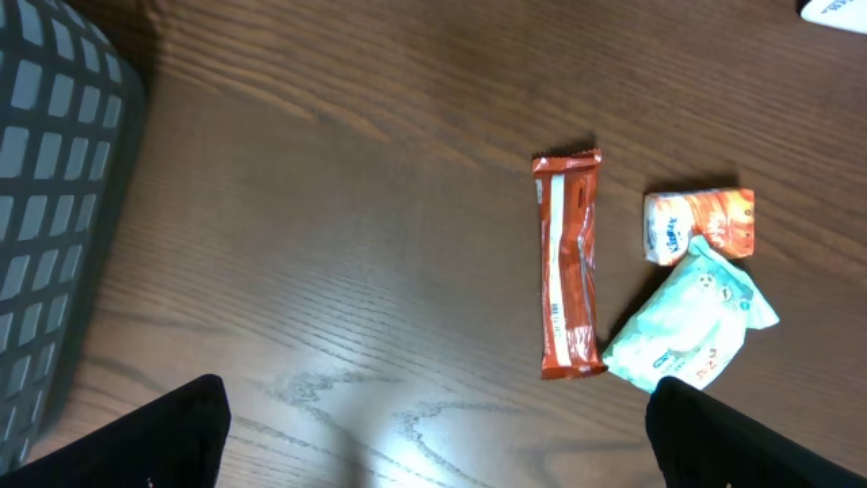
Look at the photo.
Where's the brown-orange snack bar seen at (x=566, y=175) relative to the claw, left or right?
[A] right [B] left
[A]
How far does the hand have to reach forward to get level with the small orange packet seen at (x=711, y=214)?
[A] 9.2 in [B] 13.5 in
[A]
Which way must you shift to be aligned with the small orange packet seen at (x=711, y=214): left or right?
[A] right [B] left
[A]
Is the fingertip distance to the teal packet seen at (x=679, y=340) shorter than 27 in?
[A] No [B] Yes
[B]
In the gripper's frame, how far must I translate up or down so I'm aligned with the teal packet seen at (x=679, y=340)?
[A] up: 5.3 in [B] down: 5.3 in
[B]
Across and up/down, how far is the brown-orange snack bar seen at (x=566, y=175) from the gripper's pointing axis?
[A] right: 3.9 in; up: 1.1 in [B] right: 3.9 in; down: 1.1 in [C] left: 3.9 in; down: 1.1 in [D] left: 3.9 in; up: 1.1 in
[B]
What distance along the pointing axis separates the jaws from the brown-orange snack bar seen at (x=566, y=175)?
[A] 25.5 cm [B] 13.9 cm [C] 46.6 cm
[A]
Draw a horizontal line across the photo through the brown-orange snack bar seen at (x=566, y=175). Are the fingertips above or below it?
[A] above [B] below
[B]
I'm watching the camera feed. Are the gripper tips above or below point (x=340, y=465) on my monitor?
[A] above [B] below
[A]
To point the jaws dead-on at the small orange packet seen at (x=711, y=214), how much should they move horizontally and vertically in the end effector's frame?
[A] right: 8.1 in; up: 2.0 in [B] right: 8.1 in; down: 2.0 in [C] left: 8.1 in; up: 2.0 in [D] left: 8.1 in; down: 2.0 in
[B]
